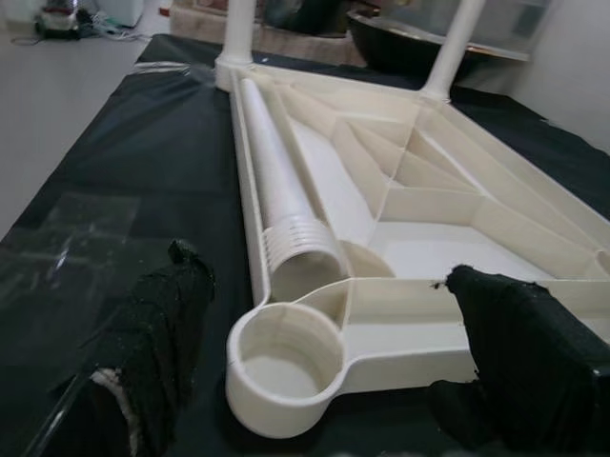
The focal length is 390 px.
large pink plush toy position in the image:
Not in view
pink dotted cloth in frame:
False
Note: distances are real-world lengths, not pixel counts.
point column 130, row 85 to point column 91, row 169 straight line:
224 mm
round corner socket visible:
True
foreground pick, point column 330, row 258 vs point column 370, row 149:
Point column 330, row 258
